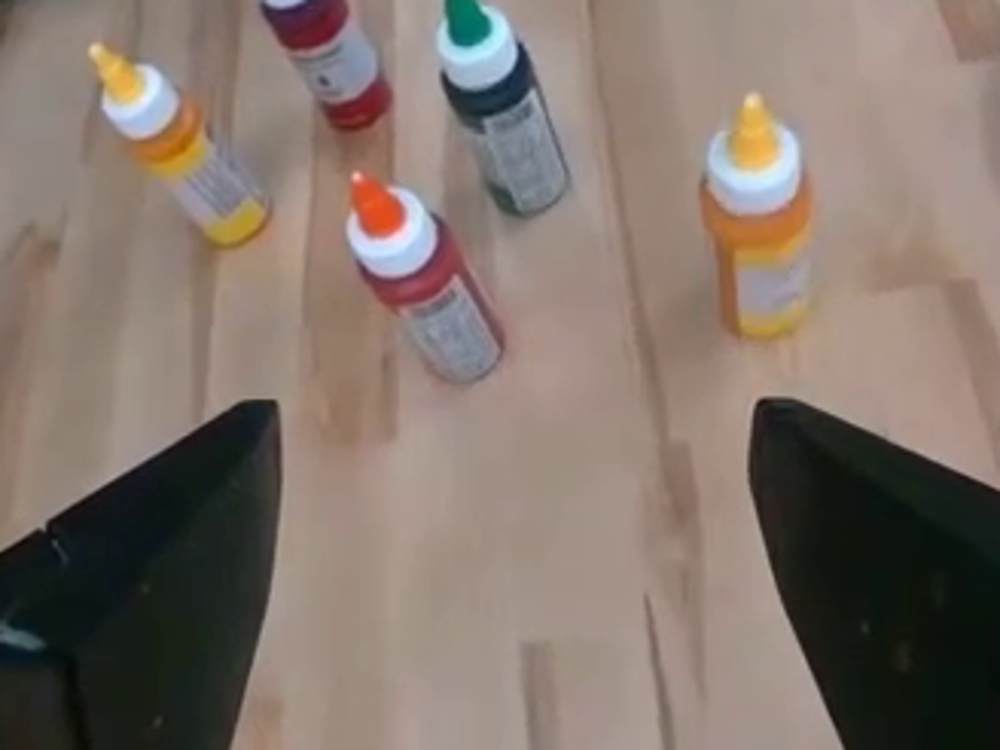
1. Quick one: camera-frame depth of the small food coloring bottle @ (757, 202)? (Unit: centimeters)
Approximately 29.8 cm
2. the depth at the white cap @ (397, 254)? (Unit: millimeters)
Approximately 323 mm
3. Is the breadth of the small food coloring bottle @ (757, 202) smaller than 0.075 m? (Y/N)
Y
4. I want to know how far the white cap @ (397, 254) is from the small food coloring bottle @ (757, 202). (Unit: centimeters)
Approximately 11.3 cm
